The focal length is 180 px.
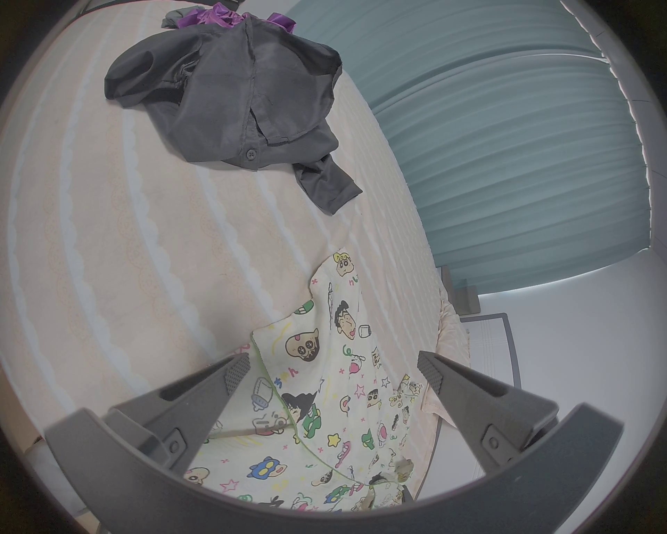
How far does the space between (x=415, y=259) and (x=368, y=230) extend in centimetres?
40.6

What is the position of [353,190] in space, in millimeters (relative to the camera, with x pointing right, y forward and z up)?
(41, 350, 157)

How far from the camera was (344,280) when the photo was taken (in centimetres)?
29.4

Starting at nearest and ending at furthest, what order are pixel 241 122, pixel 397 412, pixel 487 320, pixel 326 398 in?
pixel 241 122
pixel 326 398
pixel 397 412
pixel 487 320

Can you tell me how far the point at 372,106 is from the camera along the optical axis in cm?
105.6

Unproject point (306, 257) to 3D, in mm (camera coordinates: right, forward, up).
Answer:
(-38, 261, 15)

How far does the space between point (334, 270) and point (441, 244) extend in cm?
141.2

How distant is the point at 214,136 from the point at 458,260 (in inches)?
68.45

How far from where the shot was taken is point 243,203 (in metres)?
0.200

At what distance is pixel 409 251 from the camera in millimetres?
672

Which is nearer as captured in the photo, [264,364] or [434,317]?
[264,364]

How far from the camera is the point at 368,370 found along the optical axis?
0.991ft

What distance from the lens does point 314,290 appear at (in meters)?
0.242

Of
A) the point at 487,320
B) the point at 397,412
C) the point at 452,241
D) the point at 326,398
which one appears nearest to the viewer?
the point at 326,398

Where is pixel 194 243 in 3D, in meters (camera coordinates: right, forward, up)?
(-0.137, 0.150, 0.024)

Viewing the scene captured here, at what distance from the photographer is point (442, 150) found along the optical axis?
1.010m

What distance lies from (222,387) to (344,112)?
77.1cm

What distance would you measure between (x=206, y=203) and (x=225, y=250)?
5.7cm

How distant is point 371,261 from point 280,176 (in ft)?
0.862

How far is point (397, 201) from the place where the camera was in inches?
28.13

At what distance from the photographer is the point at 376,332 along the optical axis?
1.199ft

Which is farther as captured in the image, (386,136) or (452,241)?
(452,241)
